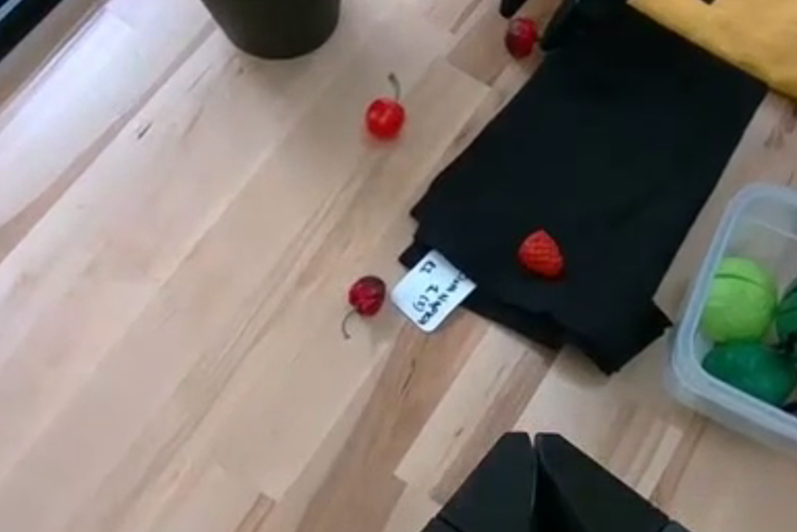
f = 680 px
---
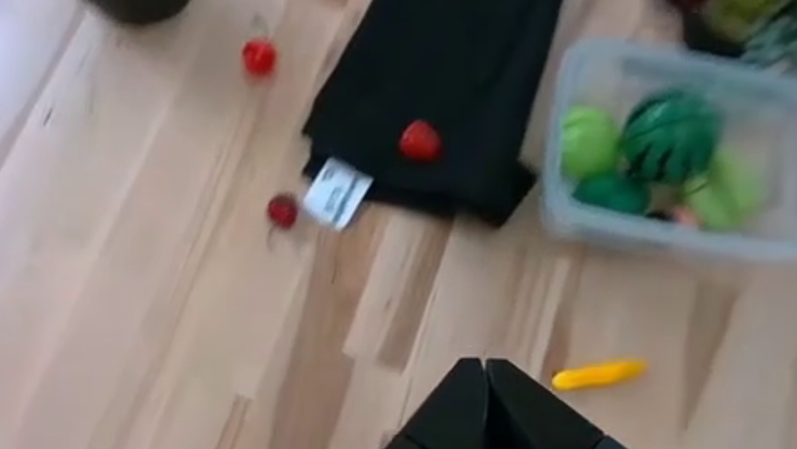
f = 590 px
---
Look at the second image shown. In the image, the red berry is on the left.
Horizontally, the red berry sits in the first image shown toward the right.
